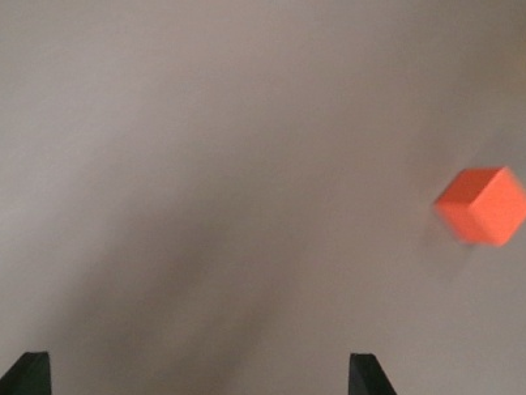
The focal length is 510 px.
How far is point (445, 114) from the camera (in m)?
0.481
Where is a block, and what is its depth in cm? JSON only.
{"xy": [486, 203], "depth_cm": 43.2}
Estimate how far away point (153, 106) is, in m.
0.400
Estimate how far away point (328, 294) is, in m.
0.438
